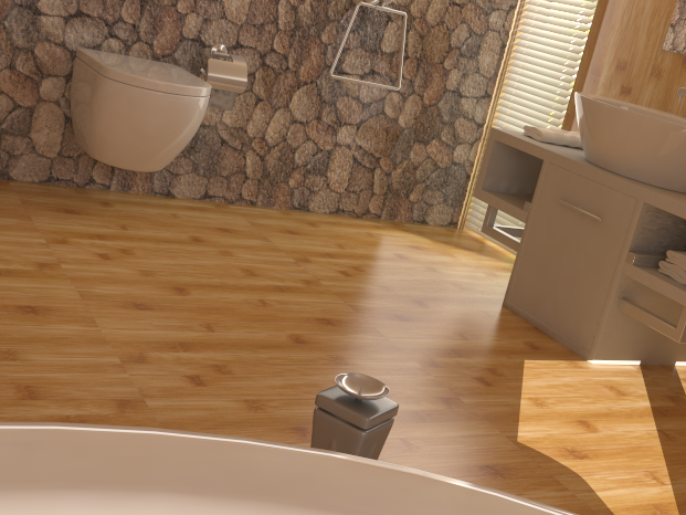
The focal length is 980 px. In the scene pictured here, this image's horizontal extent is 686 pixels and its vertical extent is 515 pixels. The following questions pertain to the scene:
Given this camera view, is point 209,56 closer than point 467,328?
No

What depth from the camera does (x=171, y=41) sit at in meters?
3.57

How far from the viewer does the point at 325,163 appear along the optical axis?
4.03 meters

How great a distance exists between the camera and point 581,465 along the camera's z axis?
229 centimetres

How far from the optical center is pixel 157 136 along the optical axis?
319cm

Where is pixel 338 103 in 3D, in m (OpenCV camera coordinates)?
(-0.02, -0.63, 3.96)

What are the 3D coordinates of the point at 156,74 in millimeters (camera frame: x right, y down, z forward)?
(-609, -598, 3206)

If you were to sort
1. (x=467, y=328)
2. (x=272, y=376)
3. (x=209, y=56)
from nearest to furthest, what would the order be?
1. (x=272, y=376)
2. (x=467, y=328)
3. (x=209, y=56)

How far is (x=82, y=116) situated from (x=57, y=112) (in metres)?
0.19

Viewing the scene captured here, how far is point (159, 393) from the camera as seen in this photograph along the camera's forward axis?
7.04 ft

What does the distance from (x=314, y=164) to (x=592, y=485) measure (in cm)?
213

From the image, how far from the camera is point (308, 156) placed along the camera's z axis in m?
3.98

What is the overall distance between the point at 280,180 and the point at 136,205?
0.64 meters

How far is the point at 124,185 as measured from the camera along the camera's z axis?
367 cm

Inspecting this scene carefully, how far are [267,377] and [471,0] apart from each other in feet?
7.57

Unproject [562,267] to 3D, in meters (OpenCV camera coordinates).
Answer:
(0.72, 0.03, 3.18)

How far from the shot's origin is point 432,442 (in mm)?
2227

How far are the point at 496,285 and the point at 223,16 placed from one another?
1.43 m

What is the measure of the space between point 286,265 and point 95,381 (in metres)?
1.23

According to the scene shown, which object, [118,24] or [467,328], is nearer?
[467,328]

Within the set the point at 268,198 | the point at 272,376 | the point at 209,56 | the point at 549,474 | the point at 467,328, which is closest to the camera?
the point at 549,474

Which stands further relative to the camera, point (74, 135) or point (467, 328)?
point (74, 135)

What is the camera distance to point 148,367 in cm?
227
